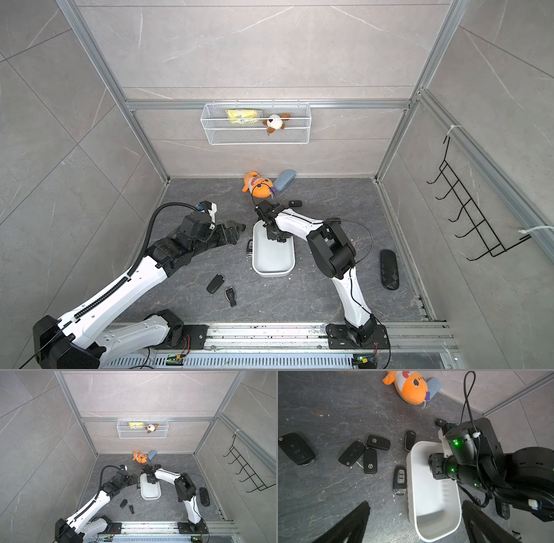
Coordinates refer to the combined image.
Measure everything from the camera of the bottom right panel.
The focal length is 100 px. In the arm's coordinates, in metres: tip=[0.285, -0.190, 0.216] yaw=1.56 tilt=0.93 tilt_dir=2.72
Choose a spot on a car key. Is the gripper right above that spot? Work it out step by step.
Car key: pixel (400, 480)
Spot straight below the gripper: (380, 497)
Error right in the image ≈ 0.049 m
Error up in the image ≈ 0.043 m
Image right, in the arm's axes = (cos(yaw), sin(yaw)) = (cos(1.56), sin(1.56)) = (0.011, 1.000)
Image up, in the arm's axes = (-sin(yaw), cos(yaw)) = (-1.000, 0.011)
Move = error right × image right + error up × image up = 0.049 × (0.011, 1.000) + 0.043 × (-1.000, 0.011) = (-0.042, 0.049) m
Goal = tip + move = (0.285, -0.190) + (-0.042, 0.049) = (0.243, -0.141) m
Length of the move = √((-0.042)² + 0.049²) = 0.065 m
Lined up (within 0.02 m)? 0.065 ≥ 0.02, so no
